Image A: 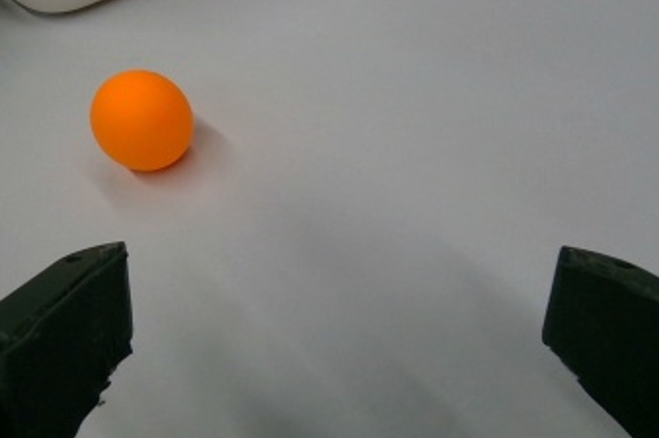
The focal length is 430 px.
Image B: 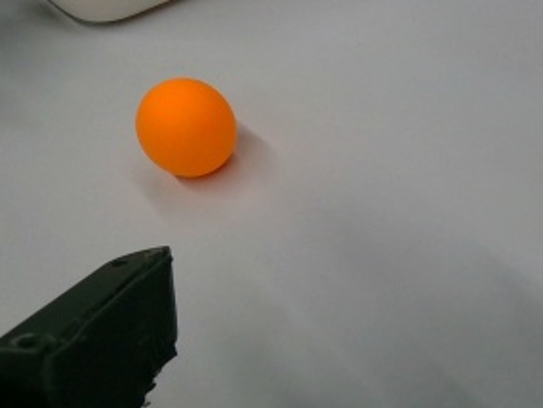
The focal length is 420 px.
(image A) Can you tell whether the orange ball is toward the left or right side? left
